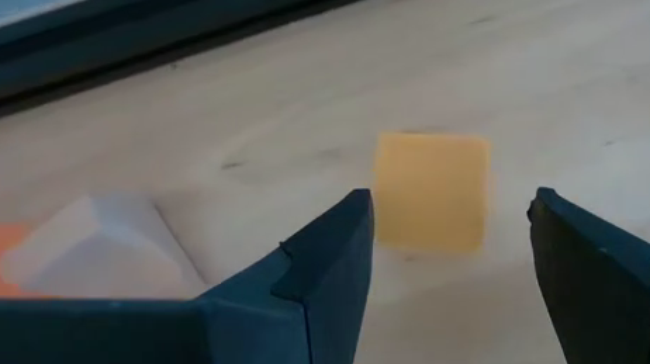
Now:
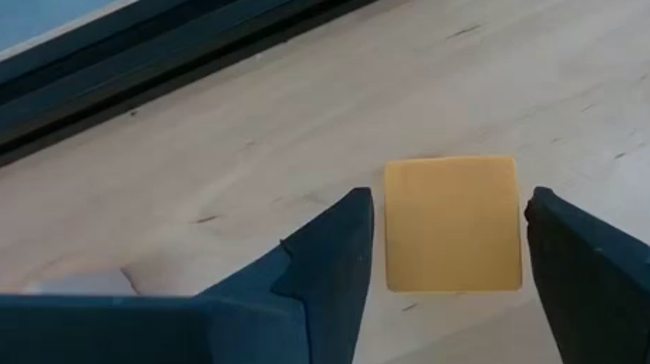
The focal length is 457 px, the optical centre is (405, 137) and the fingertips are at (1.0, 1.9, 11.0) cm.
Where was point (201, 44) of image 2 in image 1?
[241, 9]
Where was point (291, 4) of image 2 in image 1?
out of view
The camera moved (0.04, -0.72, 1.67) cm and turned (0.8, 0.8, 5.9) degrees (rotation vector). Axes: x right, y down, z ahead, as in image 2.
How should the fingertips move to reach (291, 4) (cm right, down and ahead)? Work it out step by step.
Same point in image 1: out of view, so can't triangulate
Depth ≈ 13.5 cm
Right of the camera = (x - centre x) × depth / focal length = (291 - 405) × 13.5 / 457 = -3.4 cm
Down from the camera = (y - centre y) × depth / focal length = (4 - 137) × 13.5 / 457 = -3.9 cm
Offset = (right, down, depth) - fingertips = (-3.4, -3.9, 13.5) - (1.0, 1.9, 11.0) = (-4.4, -5.8, 2.5) cm
Between the fingers? no
